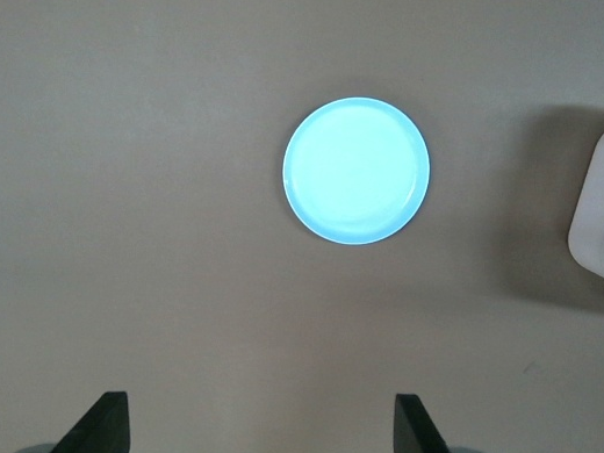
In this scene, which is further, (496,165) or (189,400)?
(189,400)

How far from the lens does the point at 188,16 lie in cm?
57.8

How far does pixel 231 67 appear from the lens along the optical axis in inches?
23.05

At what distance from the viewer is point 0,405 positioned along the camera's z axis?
0.670m

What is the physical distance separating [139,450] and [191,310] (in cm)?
24.8

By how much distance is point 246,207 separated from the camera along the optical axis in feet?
2.008

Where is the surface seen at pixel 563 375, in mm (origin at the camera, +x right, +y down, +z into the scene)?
(370, 211, 631)

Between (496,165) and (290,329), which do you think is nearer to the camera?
(496,165)

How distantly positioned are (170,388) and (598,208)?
61.4cm

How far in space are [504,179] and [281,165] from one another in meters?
0.292

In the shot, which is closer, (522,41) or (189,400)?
(522,41)

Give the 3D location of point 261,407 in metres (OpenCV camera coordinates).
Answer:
(-0.060, 0.269, 0.655)

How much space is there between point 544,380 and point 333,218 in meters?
0.379

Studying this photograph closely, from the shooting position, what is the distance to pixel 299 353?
2.101 ft

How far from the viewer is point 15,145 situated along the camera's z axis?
2.000ft

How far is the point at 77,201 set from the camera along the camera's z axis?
61.8cm

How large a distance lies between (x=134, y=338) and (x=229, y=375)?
15.0 centimetres

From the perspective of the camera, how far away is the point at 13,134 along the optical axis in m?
0.608

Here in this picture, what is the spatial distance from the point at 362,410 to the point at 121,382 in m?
0.364

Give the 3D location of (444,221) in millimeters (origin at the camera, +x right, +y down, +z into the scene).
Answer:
(189, -6, 606)

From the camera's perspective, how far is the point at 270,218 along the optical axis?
0.613 metres
